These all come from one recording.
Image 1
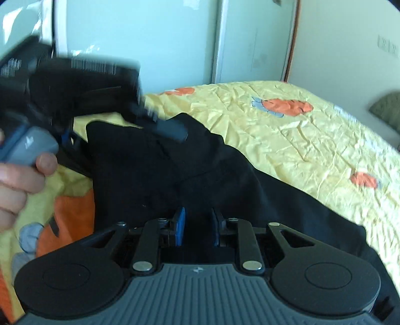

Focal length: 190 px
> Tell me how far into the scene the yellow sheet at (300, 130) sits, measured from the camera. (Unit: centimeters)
32.8 cm
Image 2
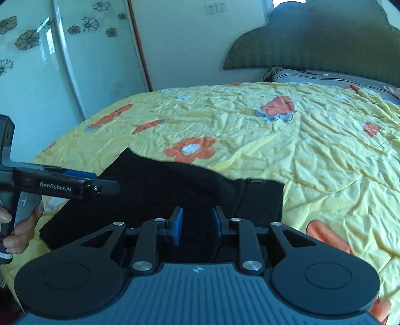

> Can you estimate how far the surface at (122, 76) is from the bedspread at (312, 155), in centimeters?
152.2 cm
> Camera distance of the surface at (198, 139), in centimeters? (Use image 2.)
37.2 cm
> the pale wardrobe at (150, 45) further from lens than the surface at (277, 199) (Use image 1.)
yes
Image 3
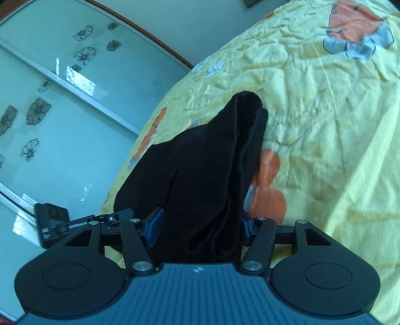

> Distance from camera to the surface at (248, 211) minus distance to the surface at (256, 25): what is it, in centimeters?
-25.0 cm
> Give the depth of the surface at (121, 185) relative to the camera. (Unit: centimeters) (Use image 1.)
15.1 cm
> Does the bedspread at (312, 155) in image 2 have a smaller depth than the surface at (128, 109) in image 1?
no
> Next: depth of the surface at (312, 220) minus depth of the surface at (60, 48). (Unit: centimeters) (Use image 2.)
-57.5 cm
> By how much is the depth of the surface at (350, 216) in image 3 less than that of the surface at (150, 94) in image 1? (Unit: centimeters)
29.0 cm
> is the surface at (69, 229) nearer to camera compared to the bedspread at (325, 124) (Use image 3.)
no
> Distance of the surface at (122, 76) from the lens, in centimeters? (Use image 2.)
132.3 cm
